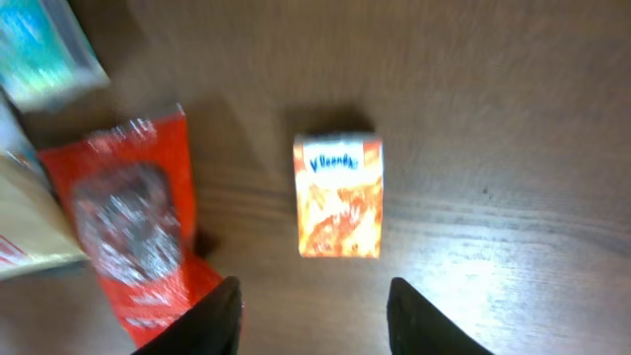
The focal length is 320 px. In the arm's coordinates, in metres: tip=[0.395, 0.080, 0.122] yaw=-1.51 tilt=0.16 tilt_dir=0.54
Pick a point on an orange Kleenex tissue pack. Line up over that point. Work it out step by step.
Orange Kleenex tissue pack: pixel (338, 161)
Spot straight below the gripper: (326, 191)
Offset right in the image ≈ 0.007 m
Offset up in the image ≈ 0.019 m
Image right, in the arm's axes = (cos(yaw), sin(yaw)) = (cos(-1.51), sin(-1.51)) = (0.061, -0.998)
Image up, in the arm's axes = (-sin(yaw), cos(yaw)) = (0.998, 0.061)
Move = offset right · image right + offset up · image up = 0.007 · (0.061, -0.998) + 0.019 · (0.998, 0.061) = (0.019, -0.006) m
Target = tip + move = (0.395, 0.080) + (0.019, -0.006) = (0.414, 0.074) m
Distance to move = √(0.019² + (-0.006)²) = 0.01992 m
Lined up already (within 0.02 m)? 0.01992 < 0.02, so yes
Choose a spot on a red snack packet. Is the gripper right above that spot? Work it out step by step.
Red snack packet: pixel (119, 173)
Spot straight below the gripper: (326, 191)
Offset right in the image ≈ -0.128 m
Offset up in the image ≈ 0.007 m
Image right, in the arm's axes = (cos(yaw), sin(yaw)) = (cos(-1.51), sin(-1.51)) = (0.061, -0.998)
Image up, in the arm's axes = (-sin(yaw), cos(yaw)) = (0.998, 0.061)
Move = offset right · image right + offset up · image up = -0.128 · (0.061, -0.998) + 0.007 · (0.998, 0.061) = (-0.001, 0.128) m
Target = tip + move = (0.395, 0.080) + (-0.001, 0.128) = (0.394, 0.208) m
Distance to move = √((-0.001)² + 0.128²) = 0.128 m
Lined up (within 0.02 m)? 0.128 ≥ 0.02, so no
